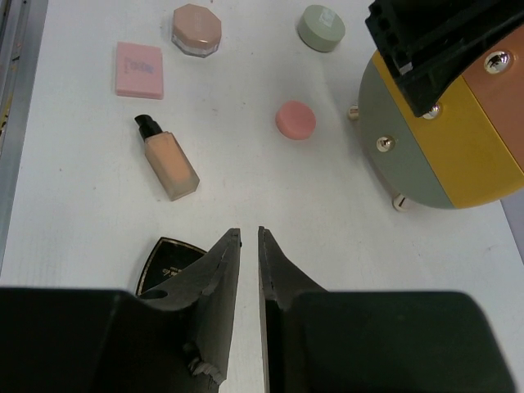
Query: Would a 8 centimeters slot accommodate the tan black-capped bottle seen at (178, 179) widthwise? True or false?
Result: true
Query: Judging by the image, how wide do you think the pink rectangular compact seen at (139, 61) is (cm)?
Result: About 5.4 centimeters.
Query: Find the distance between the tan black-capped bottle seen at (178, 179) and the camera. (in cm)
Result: The depth is 33.7 centimeters.
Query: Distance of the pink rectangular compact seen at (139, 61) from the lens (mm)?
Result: 395 millimeters or so.
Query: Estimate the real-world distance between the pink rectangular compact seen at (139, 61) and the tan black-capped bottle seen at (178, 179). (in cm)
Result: About 17.4 centimeters, straight-line.
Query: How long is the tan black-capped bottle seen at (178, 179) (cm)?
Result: 10.1 centimeters or so.
